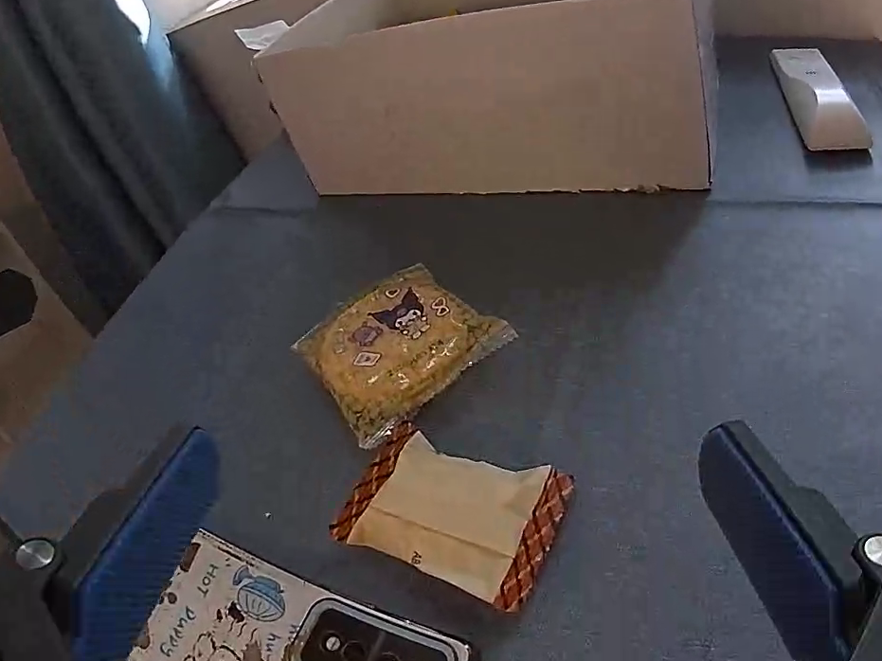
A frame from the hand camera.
In a NumPy image array indexed as img[row, col] with row 0 at the top, is the row index of the yellow cartoon-print snack packet seen at (x=404, y=351) larger than that of the white remote seen at (x=820, y=100)?
A) no B) yes
B)
From which side of the photo should a sideways-moving cover start so that the yellow cartoon-print snack packet seen at (x=404, y=351) stays visible longer than the white remote seen at (x=820, y=100), left or right?
A) left B) right
B)
Of left or right, which half of the picture lacks the part of the cartoon case seen at (x=304, y=659)?
A) right B) left
A)
Which side of the white remote seen at (x=820, y=100), left or right in the image, would need padding to protect it from a sideways knock against the yellow cartoon-print snack packet seen at (x=404, y=351)?
A) left B) right
A)
